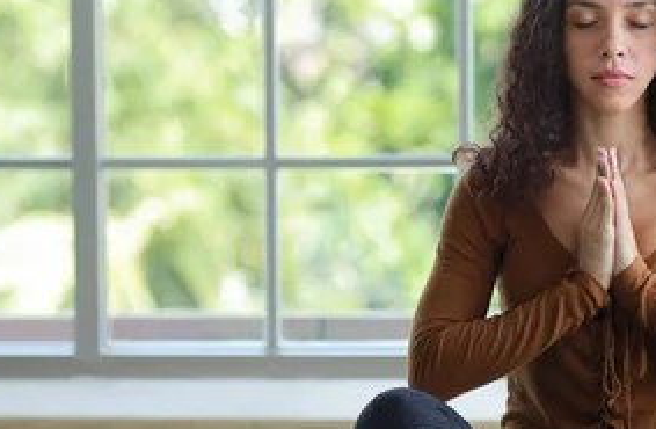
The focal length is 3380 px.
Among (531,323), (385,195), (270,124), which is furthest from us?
(385,195)

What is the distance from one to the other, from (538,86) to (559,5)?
13 centimetres

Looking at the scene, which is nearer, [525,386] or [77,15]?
[525,386]

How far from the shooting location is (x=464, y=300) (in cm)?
490

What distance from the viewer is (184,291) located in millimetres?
13738

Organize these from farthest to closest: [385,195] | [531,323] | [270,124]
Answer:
[385,195] → [270,124] → [531,323]

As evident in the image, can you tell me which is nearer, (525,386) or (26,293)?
(525,386)

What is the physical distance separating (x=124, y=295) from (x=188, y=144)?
0.67 meters

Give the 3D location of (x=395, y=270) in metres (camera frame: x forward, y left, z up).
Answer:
(12.73, -0.25, -0.21)

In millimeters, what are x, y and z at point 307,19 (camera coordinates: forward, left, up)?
(13556, 84, 780)

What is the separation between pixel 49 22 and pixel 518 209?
936 centimetres

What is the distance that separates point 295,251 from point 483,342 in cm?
851

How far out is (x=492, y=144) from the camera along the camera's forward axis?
16.6ft

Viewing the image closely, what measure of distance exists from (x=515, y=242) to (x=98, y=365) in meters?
3.43

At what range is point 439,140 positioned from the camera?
13871 millimetres

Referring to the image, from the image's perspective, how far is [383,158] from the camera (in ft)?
26.5

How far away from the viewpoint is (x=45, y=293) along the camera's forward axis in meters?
13.5

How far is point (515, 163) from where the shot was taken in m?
4.96

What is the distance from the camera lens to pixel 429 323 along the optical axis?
488cm

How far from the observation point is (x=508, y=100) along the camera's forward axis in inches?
201

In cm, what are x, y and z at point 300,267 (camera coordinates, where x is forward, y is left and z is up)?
(1318, 11, -21)

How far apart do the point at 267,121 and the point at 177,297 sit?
18.1 feet

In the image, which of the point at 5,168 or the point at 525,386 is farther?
the point at 5,168
